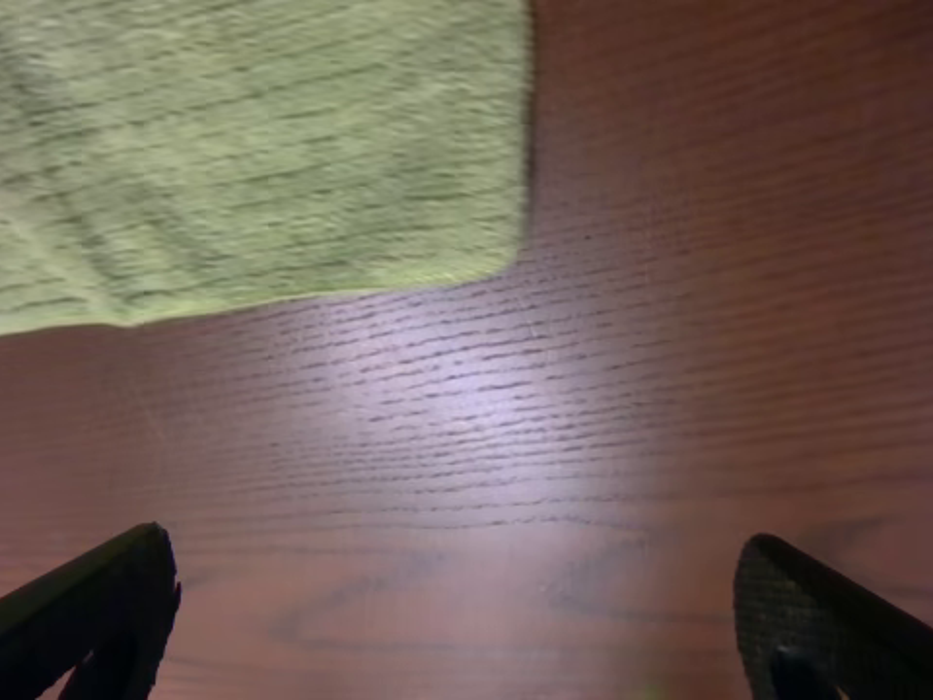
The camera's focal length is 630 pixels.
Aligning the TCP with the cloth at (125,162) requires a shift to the left.
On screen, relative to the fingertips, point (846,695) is lower.
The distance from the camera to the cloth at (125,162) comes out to 19.3 cm.
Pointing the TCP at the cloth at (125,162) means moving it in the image up.
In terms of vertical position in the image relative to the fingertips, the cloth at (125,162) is further up.
